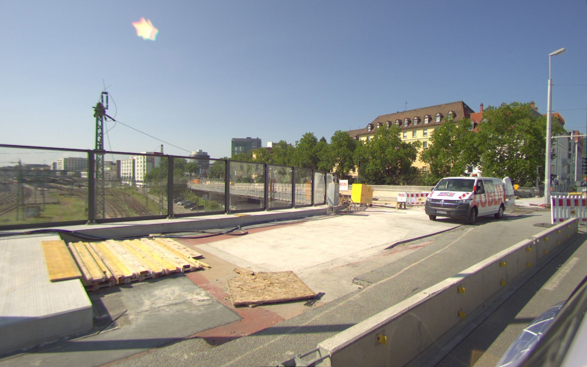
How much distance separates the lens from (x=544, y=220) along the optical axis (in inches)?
495

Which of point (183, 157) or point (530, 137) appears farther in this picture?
point (530, 137)

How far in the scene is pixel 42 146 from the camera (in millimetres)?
7095

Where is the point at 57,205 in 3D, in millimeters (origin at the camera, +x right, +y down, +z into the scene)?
(-5591, 598, 7318)

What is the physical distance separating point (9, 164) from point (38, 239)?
2.08 metres

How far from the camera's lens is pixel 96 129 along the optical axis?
1729 cm

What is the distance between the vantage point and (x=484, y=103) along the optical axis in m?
78.7

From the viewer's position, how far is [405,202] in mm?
21746

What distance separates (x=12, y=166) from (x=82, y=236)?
2.10 m

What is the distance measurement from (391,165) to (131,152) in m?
70.7

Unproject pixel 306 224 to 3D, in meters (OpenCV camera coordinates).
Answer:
(0.59, 1.49, 10.68)

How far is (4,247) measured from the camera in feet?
17.3

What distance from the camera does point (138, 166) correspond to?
8.50 meters

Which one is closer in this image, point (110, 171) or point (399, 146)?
point (110, 171)

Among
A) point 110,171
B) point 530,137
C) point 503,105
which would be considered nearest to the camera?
point 110,171

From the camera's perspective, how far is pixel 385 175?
73.1 m

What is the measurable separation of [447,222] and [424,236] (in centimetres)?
384

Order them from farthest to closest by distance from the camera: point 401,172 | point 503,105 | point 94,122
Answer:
1. point 401,172
2. point 503,105
3. point 94,122

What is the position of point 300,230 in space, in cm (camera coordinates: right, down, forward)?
(35, 148, 928)

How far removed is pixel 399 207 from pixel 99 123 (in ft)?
63.9

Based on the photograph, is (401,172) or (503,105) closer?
(503,105)

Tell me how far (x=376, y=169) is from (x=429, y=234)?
6612cm

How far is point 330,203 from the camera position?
46.9 feet
